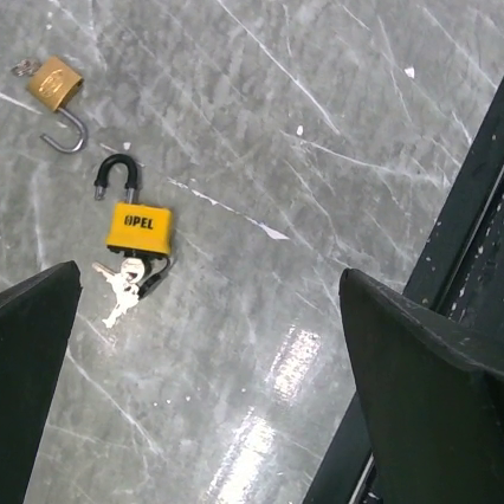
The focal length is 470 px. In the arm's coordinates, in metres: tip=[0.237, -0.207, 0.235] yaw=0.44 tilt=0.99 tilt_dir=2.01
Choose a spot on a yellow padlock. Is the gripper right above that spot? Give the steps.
Yellow padlock: at (141, 232)
Where the gripper would land: (219, 274)
Offset right in the image ~ -0.058 m
Offset up in the image ~ 0.031 m
Image right, in the arm's axes = (cos(yaw), sin(yaw)) = (cos(0.44), sin(0.44)) = (0.905, 0.426)
Image up, in the arm's axes = (-sin(yaw), cos(yaw)) = (-0.426, 0.905)
Move = offset right * image right + offset up * image up = -0.058 * (0.905, 0.426) + 0.031 * (-0.426, 0.905) = (-0.066, 0.003) m
Target = tip + move = (0.237, -0.207) + (-0.066, 0.003) = (0.171, -0.204) m
Length of the move = sqrt((-0.066)**2 + 0.003**2) = 0.066 m
Lined up (within 0.02 m)? 0.066 >= 0.02, so no
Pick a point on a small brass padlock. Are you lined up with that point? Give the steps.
Small brass padlock: at (57, 83)
Where the gripper would land: (219, 274)
Offset right in the image ~ -0.132 m
Offset up in the image ~ 0.151 m
Image right, in the arm's axes = (cos(yaw), sin(yaw)) = (cos(0.44), sin(0.44)) = (0.905, 0.426)
Image up, in the arm's axes = (-sin(yaw), cos(yaw)) = (-0.426, 0.905)
Move = offset right * image right + offset up * image up = -0.132 * (0.905, 0.426) + 0.151 * (-0.426, 0.905) = (-0.184, 0.080) m
Target = tip + move = (0.237, -0.207) + (-0.184, 0.080) = (0.053, -0.127) m
Length of the move = sqrt((-0.184)**2 + 0.080**2) = 0.201 m
Lined up (within 0.02 m)? 0.201 >= 0.02, so no
